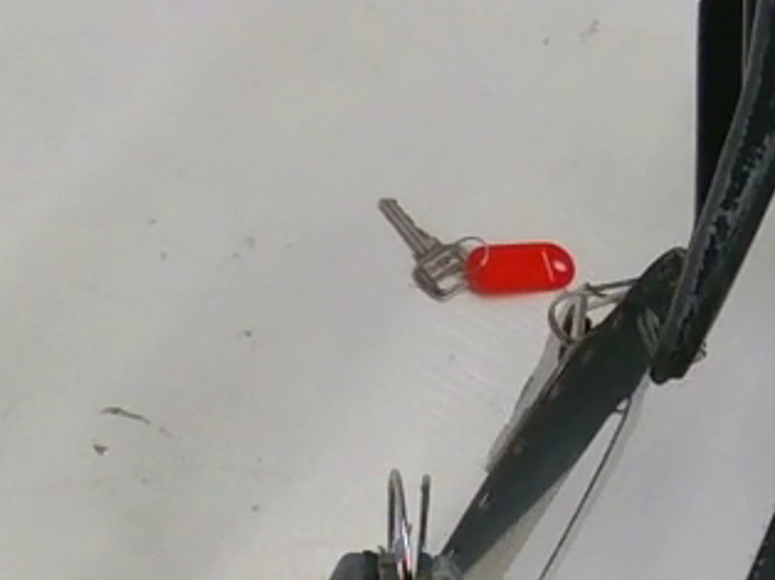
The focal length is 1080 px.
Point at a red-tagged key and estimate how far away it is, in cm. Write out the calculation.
Location: (504, 265)
Edge pixels: (465, 269), (573, 269)
Apparent size = 573 - 465 = 108 px
Actual size ≈ 4.6 cm
Distance from the camera = focal length × actual size / apparent size = 1080 × 4.6 / 108 = 46.0 cm
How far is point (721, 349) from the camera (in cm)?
44.3
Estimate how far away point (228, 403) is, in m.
0.393
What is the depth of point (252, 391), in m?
0.397
